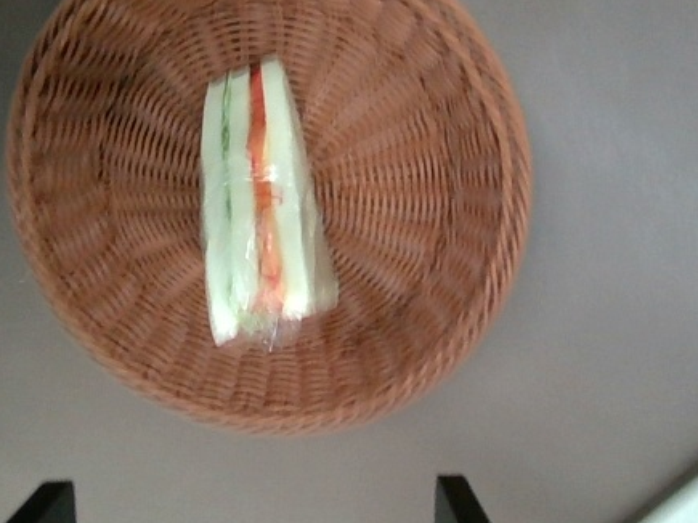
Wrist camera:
<question>Farther one, the sandwich at (259, 206) or the point at (308, 124)?</question>
<answer>the point at (308, 124)</answer>
<question>Tell me the distance from the camera to the point at (332, 252).</question>
<answer>39.1 centimeters</answer>
<question>What's the distance from my viewpoint to the point at (618, 443)?</question>
<answer>44.9 centimeters</answer>
<question>From this vantage point, how far off is the point at (681, 398)?</question>
<answer>43.4 centimeters</answer>
<question>In this photo, does the point at (66, 141) lie less than 23 centimeters from the point the shot was taken from? Write 1 for yes and 0 for no.</question>
<answer>0</answer>
<question>Tell me the distance from the camera to the point at (39, 92).</question>
<answer>33.3 centimeters</answer>
<question>Estimate the real-world distance between the sandwich at (259, 206) and the point at (66, 185).</question>
<answer>14.6 centimeters</answer>
<question>depth of the point at (66, 185)</question>
<answer>37.1 centimeters</answer>
